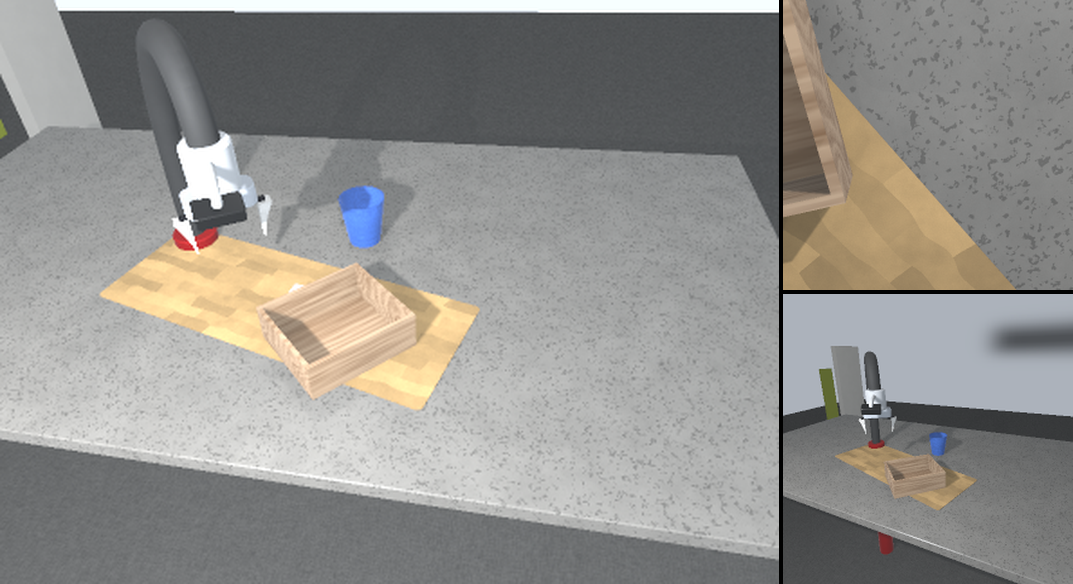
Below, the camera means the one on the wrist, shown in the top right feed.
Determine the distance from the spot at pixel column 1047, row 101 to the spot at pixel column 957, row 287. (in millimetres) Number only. 156
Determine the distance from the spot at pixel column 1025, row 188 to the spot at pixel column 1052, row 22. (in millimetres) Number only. 113
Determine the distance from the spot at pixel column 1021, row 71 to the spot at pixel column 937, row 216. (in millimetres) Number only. 117
